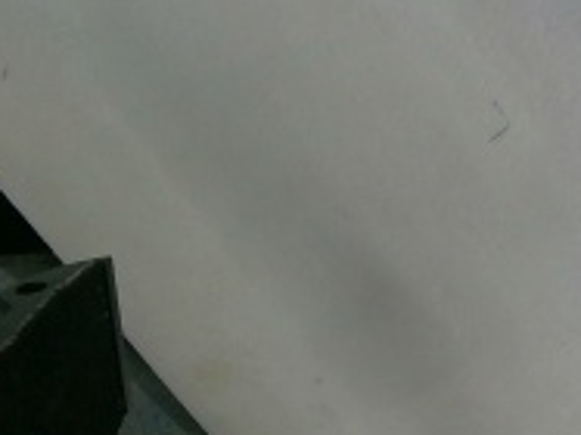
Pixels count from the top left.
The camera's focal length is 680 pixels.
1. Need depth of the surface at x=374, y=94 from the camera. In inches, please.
The depth is 5.7 inches.
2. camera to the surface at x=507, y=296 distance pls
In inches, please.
The surface at x=507, y=296 sits about 5.8 inches away.
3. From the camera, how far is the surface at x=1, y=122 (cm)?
Its depth is about 15.6 centimetres.
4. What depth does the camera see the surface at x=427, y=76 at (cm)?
Approximately 14.2 centimetres.
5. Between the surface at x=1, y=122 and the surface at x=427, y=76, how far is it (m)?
~0.093 metres
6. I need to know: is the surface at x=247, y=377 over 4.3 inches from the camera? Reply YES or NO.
YES
